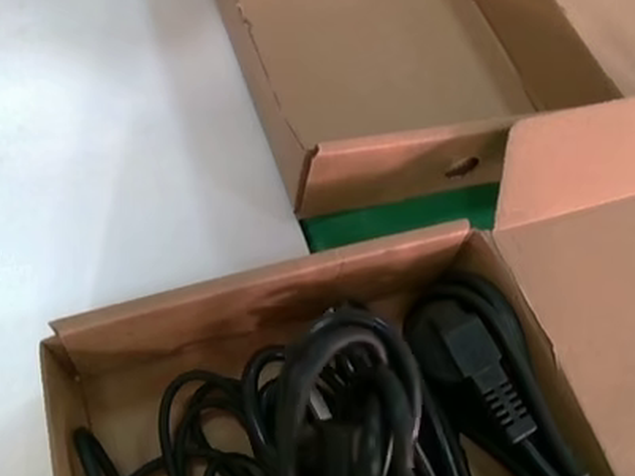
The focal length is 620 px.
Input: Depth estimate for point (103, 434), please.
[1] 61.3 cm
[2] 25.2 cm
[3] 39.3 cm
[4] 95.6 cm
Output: [2] 25.2 cm
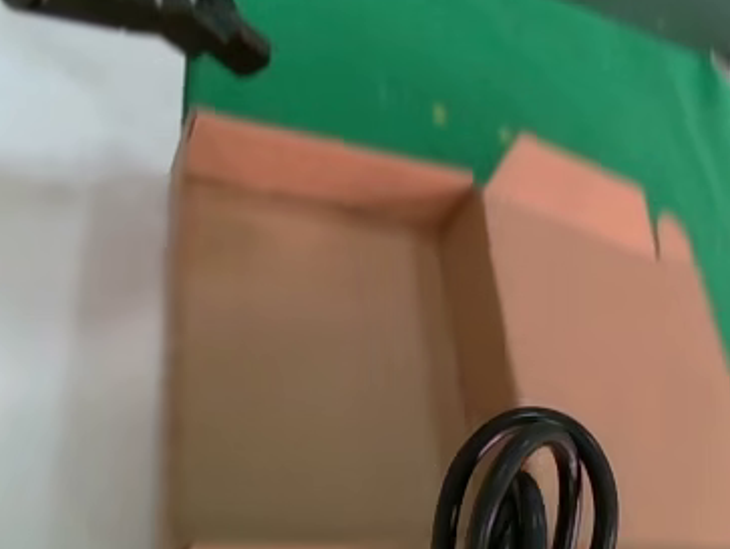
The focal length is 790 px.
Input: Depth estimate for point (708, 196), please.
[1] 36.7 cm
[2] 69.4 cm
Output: [2] 69.4 cm
